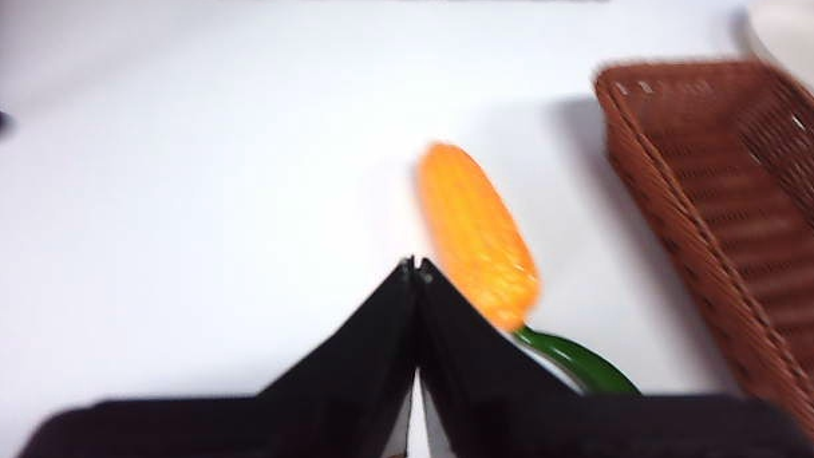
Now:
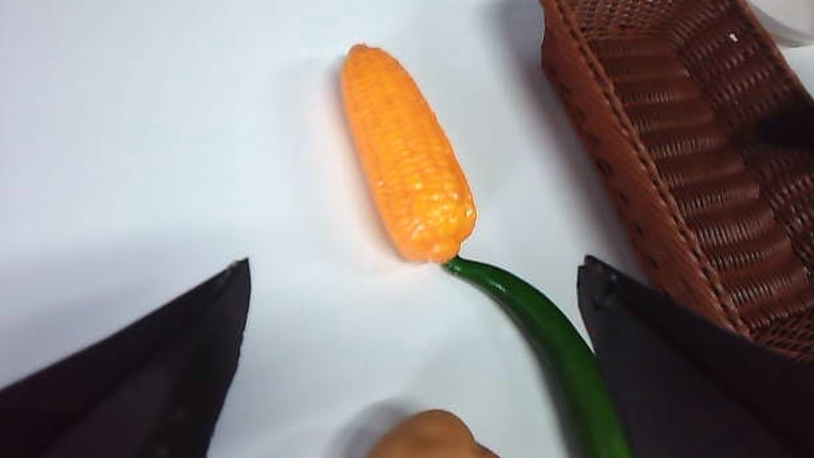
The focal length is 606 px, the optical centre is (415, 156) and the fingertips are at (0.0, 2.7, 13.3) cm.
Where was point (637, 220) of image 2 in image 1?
[706, 294]
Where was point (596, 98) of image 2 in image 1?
[656, 181]
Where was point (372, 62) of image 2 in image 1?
[445, 155]
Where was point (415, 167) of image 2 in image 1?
[482, 242]
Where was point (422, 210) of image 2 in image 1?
[488, 280]
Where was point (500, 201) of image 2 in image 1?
[568, 276]
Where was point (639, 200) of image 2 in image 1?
[704, 273]
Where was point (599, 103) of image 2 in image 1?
[659, 186]
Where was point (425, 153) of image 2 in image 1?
[491, 230]
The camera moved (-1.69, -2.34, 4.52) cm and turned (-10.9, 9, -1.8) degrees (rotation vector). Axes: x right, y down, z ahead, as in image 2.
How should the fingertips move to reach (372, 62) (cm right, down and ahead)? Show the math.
In image 1: (445, 155)
Lens distortion: small
Without the rotation = (445, 155) rotated by (10.9, -9, 1.8) degrees = (351, 37)
Shift in y = 37 - 62 = -25 px
Pixels from centre = 37 - 156 = -119 px
Depth = (focal length · move down - pixels from centre · move ahead) / shift = (606 · (-2.34) - (-119) · 4.52) / (-25) = (-1418.04 - (-537.88)) / (-25) = -880.16 / (-25) = 35.2 cm
Right of the camera = (x - centre x) · depth / focal length = (372 - 415) · 35.2 / 606 = -2.5 cm
Down from the camera = (y - centre y) · depth / focal length = (62 - 156) · 35.2 / 606 = -5.5 cm
From the fingertips = (right, down, depth) - fingertips = (-2.5, -5.5, 35.2) - (0.0, 2.7, 13.3) = (-2.5, -8.2, 21.9) cm
Is that point where the fingertips would close? no
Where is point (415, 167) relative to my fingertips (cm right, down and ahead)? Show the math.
In image 1: (482, 242)
Lens distortion: small
Without the rotation = (482, 242) rotated by (10.9, -9, 1.8) degrees = (385, 126)
Shift in y = 126 - 167 = -41 px
Pixels from centre = 126 - 156 = -30 px
Depth = (focal length · move down - pixels from centre · move ahead) / shift = (606 · (-2.34) - (-30) · 4.52) / (-41) = (-1418.04 - (-135.6)) / (-41) = -1282.44 / (-41) = 31.3 cm
Right of the camera = (x - centre x) · depth / focal length = (415 - 415) · 31.3 / 606 = 0.0 cm
Down from the camera = (y - centre y) · depth / focal length = (167 - 156) · 31.3 / 606 = 0.6 cm
From the fingertips = (right, down, depth) - fingertips = (0.0, 0.6, 31.3) - (0.0, 2.7, 13.3) = (0.0, -2.1, 18.0) cm
Is that point where the fingertips would close? no
